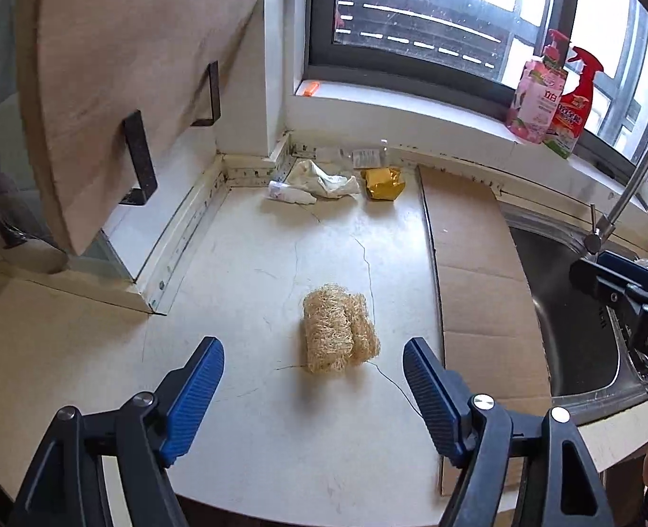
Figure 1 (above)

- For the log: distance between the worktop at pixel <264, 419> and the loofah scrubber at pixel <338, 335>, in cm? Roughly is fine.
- 11 cm
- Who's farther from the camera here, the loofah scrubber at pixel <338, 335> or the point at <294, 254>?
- The point at <294, 254>
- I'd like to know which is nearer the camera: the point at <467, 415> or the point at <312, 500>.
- The point at <467, 415>
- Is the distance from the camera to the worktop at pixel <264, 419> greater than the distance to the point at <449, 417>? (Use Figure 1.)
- Yep
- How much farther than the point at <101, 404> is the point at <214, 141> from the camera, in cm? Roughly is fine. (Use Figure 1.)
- 20 cm
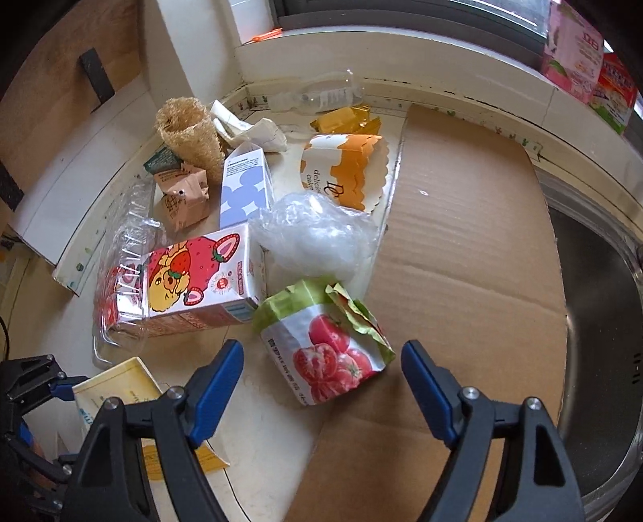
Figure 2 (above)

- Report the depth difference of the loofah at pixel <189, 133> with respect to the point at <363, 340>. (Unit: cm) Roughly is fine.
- 3 cm
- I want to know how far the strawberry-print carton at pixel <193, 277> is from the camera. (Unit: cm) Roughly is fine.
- 13 cm
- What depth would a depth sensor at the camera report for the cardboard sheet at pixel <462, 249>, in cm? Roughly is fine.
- 15 cm
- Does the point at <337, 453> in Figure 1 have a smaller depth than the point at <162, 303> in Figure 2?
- Nope
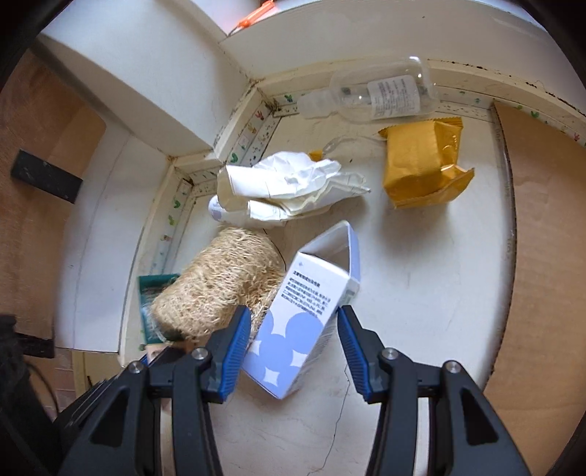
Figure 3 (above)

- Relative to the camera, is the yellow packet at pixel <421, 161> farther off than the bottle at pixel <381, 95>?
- Nope
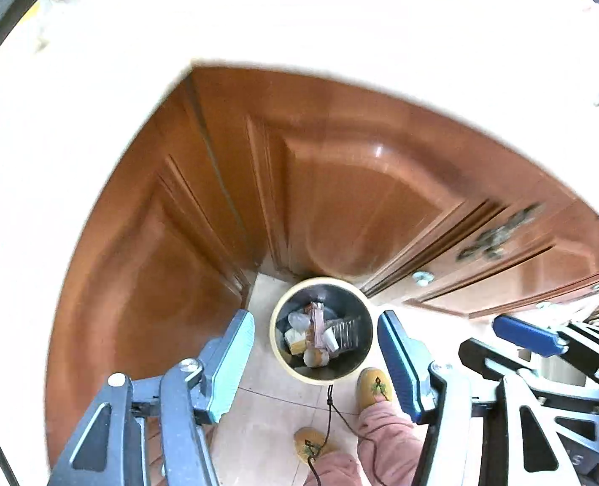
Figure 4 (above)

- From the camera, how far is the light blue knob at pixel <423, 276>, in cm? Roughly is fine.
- 40 cm
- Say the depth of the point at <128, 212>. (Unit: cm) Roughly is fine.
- 16 cm
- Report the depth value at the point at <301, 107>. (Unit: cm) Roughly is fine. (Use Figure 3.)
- 19 cm
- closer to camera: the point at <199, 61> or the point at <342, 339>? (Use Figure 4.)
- The point at <199, 61>
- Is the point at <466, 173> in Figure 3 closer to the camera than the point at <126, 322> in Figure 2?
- Yep
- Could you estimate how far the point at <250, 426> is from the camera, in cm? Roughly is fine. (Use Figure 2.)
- 12 cm
